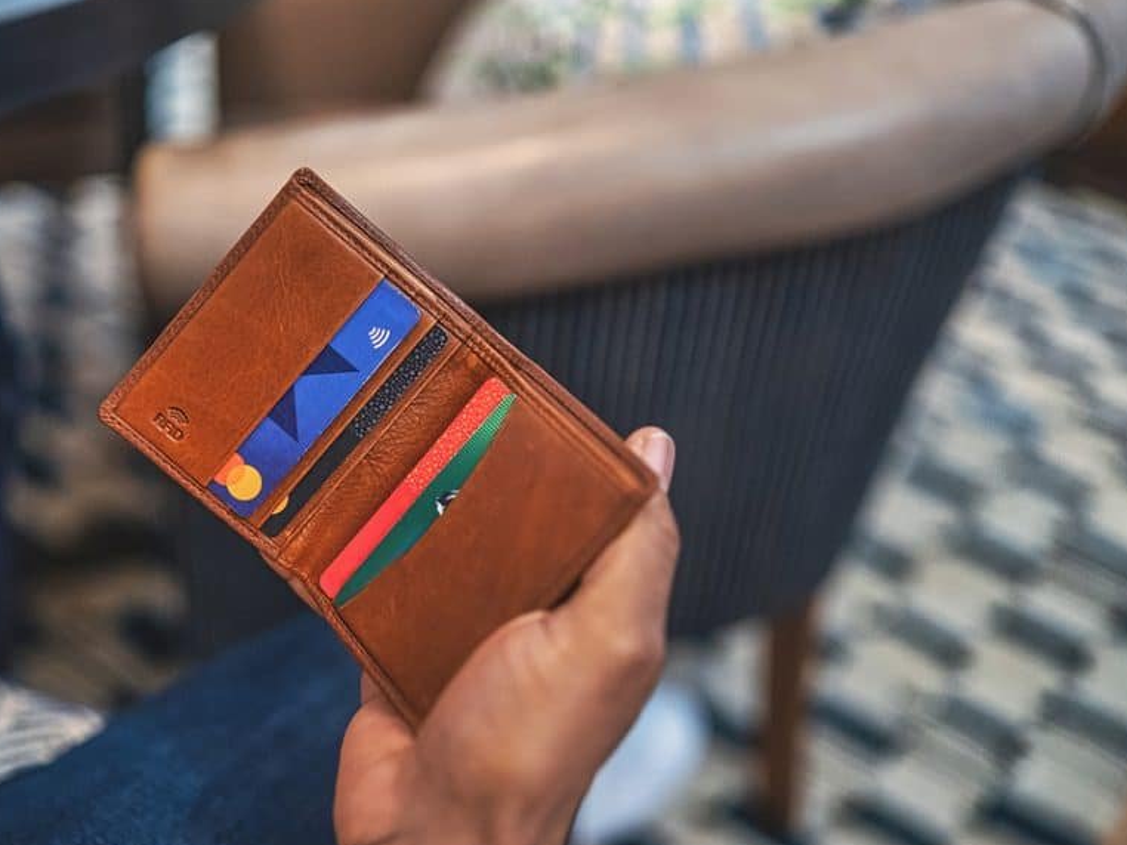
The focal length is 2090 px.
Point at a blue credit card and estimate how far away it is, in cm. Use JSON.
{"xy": [315, 400], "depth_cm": 64.4}
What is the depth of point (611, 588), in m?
0.60
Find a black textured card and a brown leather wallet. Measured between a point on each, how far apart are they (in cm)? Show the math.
Black textured card: at (360, 426), depth ≈ 64.5 cm
Brown leather wallet: at (500, 497), depth ≈ 63.3 cm
Offset in the image plane ≈ 4.8 cm
Depth offset = 64.5 − 63.3 = 1.2 cm
Straight-line distance = √(offset in the image plane² + depth offset²) = √(4.8² + 1.2²) = 4.9 cm
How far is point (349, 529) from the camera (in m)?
0.65
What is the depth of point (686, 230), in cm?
92.8
